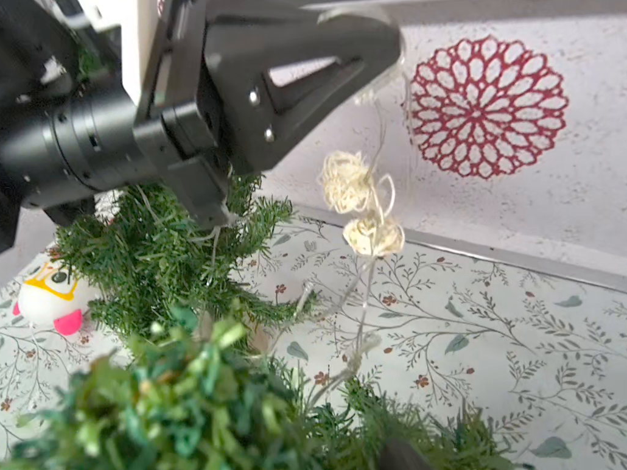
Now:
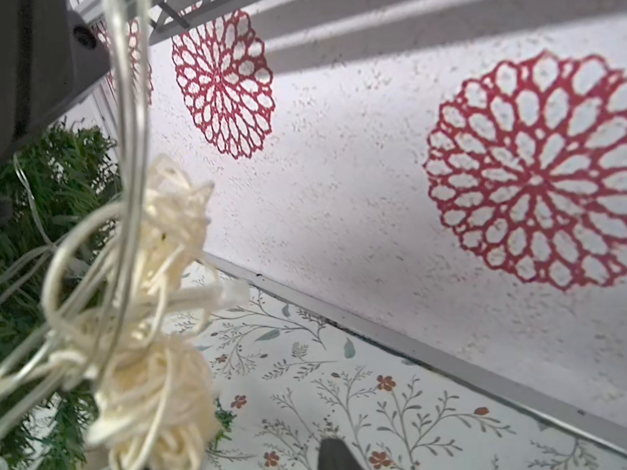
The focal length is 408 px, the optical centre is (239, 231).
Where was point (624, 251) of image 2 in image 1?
[522, 153]
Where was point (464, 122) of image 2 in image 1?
[434, 77]
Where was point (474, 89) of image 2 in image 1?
[442, 56]
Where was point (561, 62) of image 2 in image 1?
[499, 43]
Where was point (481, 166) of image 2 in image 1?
[442, 105]
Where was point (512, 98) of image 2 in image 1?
[467, 63]
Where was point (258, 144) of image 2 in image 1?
hidden
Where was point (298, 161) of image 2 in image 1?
hidden
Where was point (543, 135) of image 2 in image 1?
[484, 86]
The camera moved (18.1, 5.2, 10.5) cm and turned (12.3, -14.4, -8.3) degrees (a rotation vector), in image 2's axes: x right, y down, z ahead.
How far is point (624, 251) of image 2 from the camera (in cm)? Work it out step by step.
In image 1: (522, 153)
Lens distortion: small
With the camera's turn undone = (522, 153) rotated by (-12.3, 14.4, 8.3) degrees = (711, 294)
Shift in x = 711 - 624 = 87 px
Pixels from centre = 711 - 239 = 472 px
Depth = (focal length · move right - pixels from centre · move ahead) / shift = (408 · 18.1 - 472 · 10.5) / 87 = (7384.8 - 4956) / 87 = 2428.8 / 87 = 27.9 cm
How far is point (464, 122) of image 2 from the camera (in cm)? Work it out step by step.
In image 1: (434, 77)
Lens distortion: small, but non-square pixels can throw off triangulation
Depth ≈ 32.3 cm
